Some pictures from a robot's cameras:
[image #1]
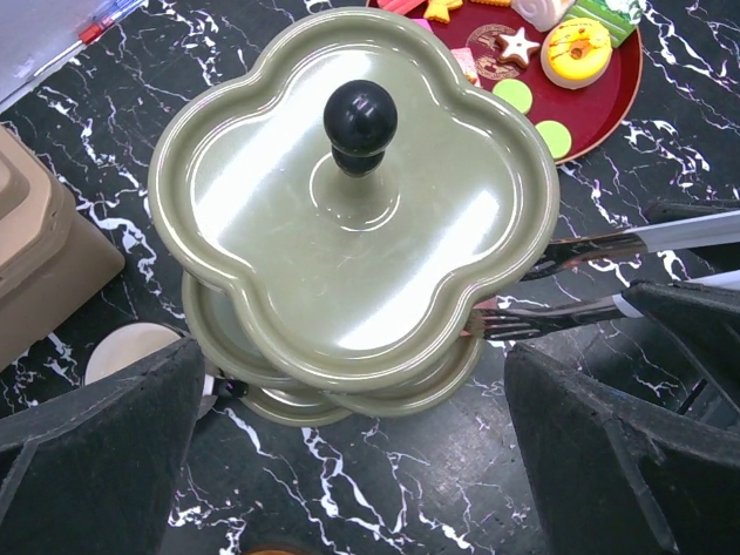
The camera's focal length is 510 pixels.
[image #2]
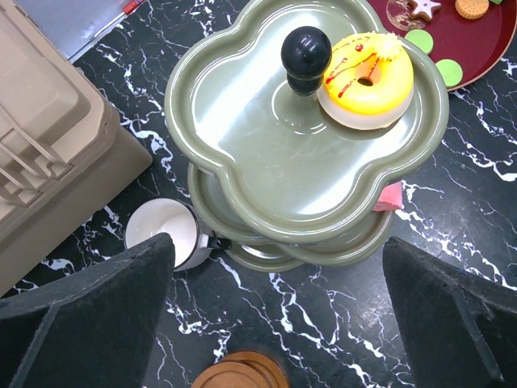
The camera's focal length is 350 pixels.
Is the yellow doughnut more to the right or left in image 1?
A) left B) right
B)
